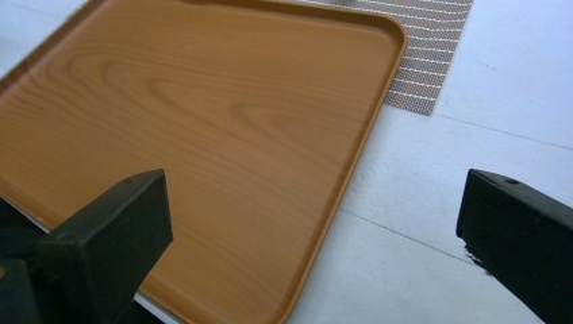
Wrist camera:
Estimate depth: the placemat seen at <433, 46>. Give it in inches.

It's 9.3 inches away.

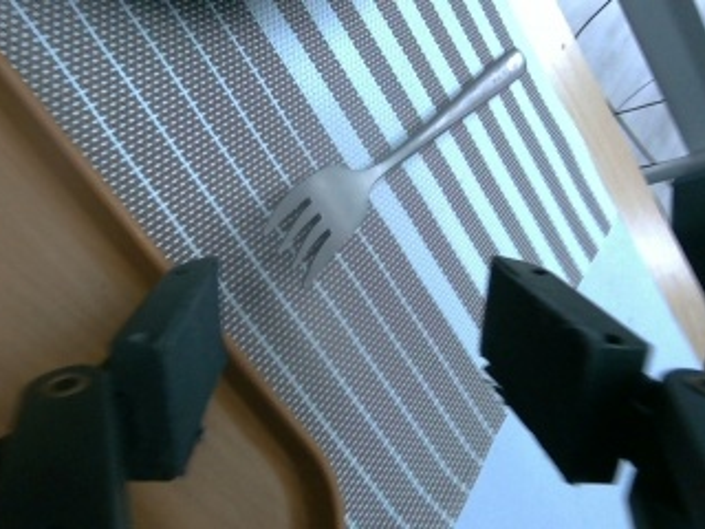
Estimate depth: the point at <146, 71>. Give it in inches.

It's 4.7 inches away.

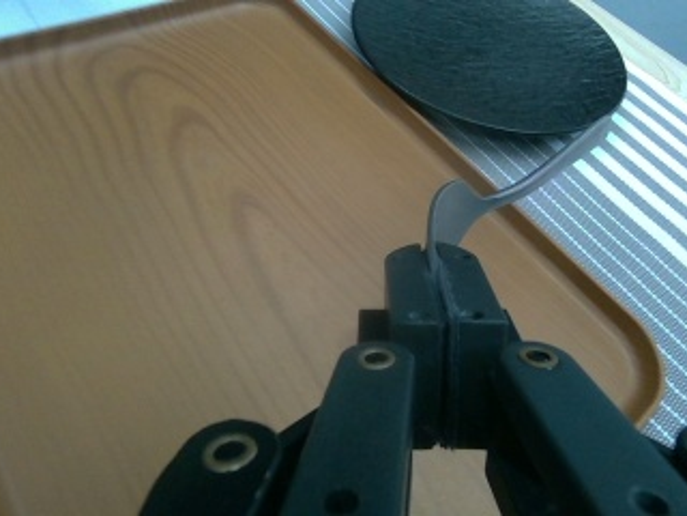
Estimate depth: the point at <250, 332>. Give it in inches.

It's 8.5 inches away.

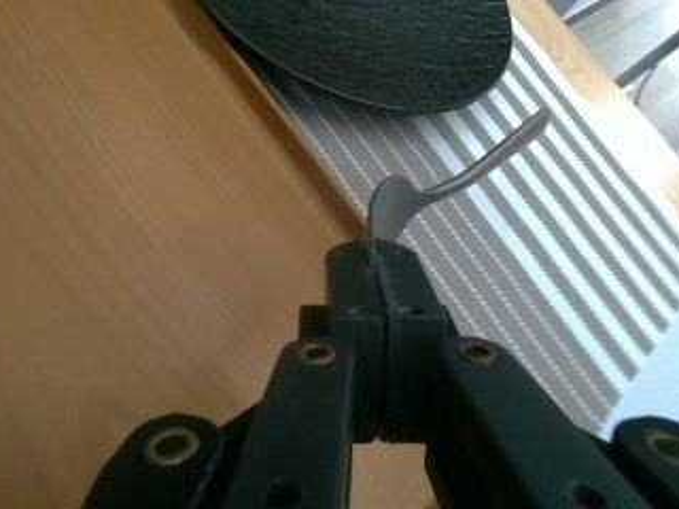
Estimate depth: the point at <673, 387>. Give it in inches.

It's 10.0 inches away.

